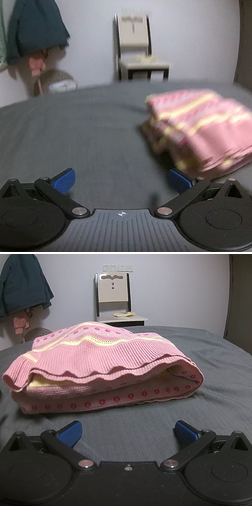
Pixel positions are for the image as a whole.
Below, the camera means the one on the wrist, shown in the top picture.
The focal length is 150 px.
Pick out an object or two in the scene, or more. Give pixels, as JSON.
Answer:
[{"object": "sweater", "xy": [209, 132]}]

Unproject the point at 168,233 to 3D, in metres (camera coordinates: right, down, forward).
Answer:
(0.017, 0.042, 0.043)

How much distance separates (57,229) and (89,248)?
16 mm

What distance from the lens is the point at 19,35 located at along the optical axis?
75.0cm

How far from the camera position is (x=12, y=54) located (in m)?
0.814

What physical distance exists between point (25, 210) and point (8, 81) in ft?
4.787

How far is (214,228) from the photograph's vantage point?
0.039 meters

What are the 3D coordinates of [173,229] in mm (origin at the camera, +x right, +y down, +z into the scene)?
(20, 42, 45)

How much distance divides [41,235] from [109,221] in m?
0.030

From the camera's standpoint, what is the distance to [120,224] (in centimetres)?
4.9

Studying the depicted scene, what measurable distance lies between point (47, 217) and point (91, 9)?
166.0cm

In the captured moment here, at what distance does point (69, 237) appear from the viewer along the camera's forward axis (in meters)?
0.038

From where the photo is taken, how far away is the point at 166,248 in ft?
0.115

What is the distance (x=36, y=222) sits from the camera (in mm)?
41

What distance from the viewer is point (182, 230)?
43mm
